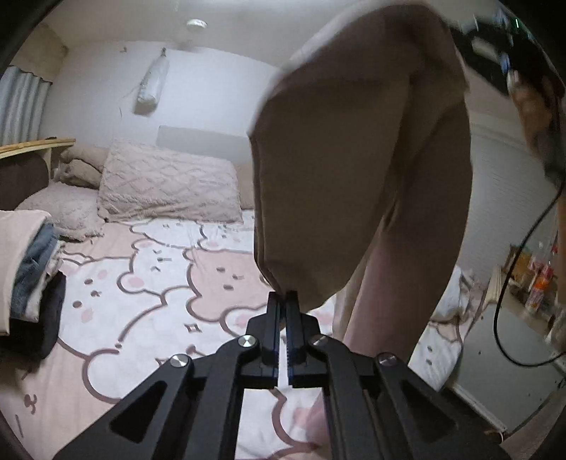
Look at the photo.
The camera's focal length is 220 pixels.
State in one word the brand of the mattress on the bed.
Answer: Unknown
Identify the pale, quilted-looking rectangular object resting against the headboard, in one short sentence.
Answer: It is a pillow.
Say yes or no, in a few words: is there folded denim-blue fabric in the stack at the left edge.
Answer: Yes, there is.
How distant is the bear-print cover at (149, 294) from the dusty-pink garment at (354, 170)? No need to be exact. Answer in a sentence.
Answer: As the crow flies, the dusty-pink garment at (354, 170) to the bear-print cover at (149, 294) is 480 mm.
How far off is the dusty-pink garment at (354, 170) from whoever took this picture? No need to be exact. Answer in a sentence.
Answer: The image puts the dusty-pink garment at (354, 170) at a depth of 92 mm.
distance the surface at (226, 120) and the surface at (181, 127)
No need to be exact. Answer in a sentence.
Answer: The real-world distance between the surface at (226, 120) and the surface at (181, 127) is approximately 290 mm.
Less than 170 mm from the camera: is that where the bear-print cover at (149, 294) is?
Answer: No
